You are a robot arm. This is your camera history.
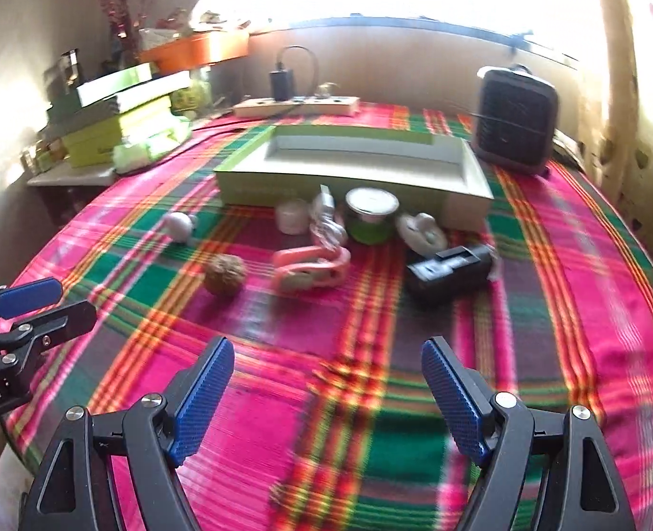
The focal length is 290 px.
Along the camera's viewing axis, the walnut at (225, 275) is 6.7 in out.
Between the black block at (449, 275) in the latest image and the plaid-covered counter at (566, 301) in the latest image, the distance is 4.2 in.
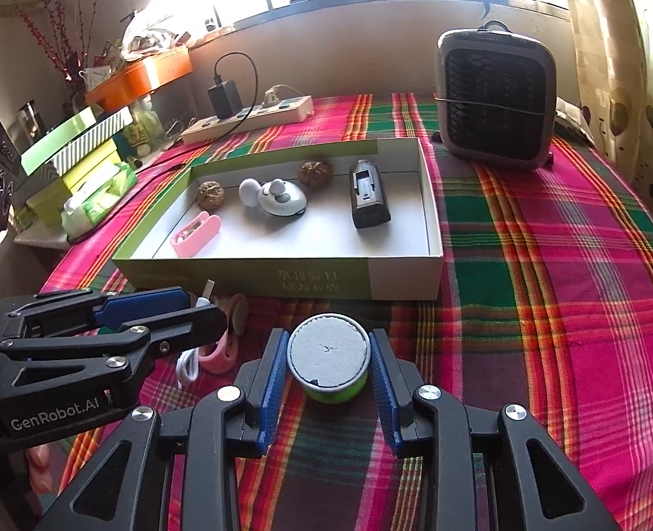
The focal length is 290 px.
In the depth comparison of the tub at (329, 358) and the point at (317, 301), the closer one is the tub at (329, 358).
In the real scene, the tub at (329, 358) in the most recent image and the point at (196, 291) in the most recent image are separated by 5.0 in, point to point.
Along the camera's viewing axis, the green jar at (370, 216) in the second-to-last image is 7.7 in out.
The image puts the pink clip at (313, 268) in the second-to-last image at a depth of 7.0 in.
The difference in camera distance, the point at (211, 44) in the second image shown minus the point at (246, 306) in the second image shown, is 13.2 in.
